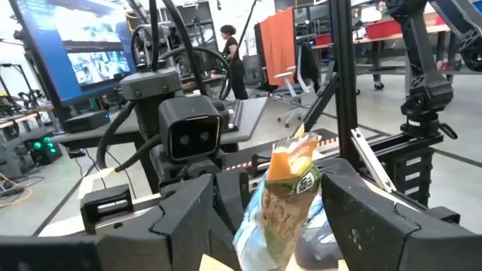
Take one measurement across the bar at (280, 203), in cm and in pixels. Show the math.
Actual span ≈ 2.6 cm
Edge pixels: (255, 192), (309, 215)
Span in pixels = √((309 - 255)² + (215 - 192)²) = 59 px
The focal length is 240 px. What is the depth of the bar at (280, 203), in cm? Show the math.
Depth = focal length × actual span / span in pixels = 240 × 2.6 / 59 = 10.6 cm
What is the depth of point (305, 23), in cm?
514.5
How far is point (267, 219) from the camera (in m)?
0.108
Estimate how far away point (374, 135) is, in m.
2.639
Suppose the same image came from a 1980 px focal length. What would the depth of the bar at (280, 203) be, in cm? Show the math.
Depth = focal length × actual span / span in pixels = 1980 × 2.6 / 59 = 87.3 cm
